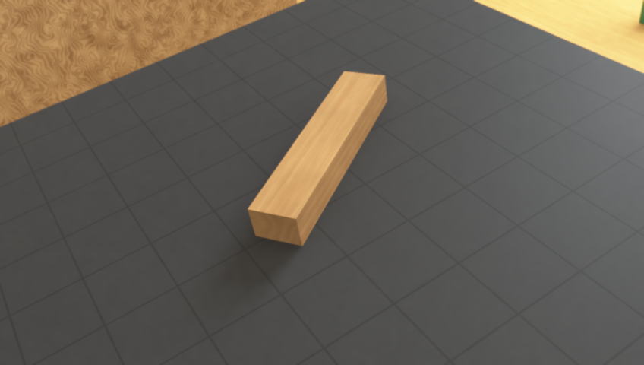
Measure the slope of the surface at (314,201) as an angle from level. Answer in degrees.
90 degrees.

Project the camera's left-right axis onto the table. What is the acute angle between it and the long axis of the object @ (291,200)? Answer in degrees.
67 degrees.

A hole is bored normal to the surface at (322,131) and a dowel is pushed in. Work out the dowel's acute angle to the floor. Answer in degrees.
90 degrees.

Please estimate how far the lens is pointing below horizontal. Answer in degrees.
40 degrees.

